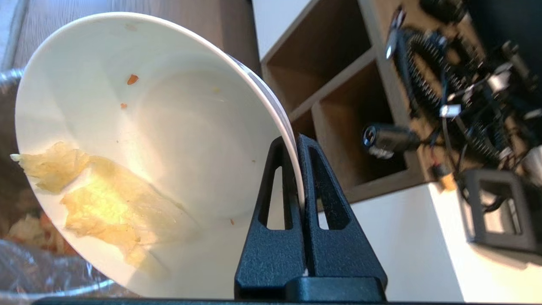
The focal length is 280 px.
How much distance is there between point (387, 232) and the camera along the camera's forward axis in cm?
34.9

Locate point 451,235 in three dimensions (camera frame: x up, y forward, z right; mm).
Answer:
(-91, 304, 200)

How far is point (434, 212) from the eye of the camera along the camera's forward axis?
0.309 metres

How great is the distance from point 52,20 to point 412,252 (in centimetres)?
81.8

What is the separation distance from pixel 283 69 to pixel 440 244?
494 mm

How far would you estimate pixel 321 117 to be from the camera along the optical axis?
0.493 meters

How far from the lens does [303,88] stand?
701 millimetres

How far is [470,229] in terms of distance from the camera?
1.076 feet

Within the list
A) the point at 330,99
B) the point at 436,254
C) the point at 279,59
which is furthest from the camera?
the point at 279,59

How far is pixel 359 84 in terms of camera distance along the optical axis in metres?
0.453

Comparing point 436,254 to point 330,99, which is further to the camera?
point 330,99

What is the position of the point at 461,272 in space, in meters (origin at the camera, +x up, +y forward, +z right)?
(-0.126, 0.289, 0.200)

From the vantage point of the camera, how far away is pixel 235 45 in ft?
2.986

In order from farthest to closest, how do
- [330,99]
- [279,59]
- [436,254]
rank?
[279,59] → [330,99] → [436,254]

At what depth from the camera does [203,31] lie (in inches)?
33.64

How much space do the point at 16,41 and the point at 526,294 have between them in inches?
36.86

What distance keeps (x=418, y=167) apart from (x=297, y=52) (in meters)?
0.387

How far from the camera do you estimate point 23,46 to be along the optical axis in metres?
0.558

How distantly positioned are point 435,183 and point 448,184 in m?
0.016

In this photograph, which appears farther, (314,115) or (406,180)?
(314,115)

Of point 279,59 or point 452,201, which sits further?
point 279,59

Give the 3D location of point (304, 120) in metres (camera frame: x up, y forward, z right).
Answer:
(0.061, 0.542, 0.065)

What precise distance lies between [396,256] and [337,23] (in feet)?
1.410
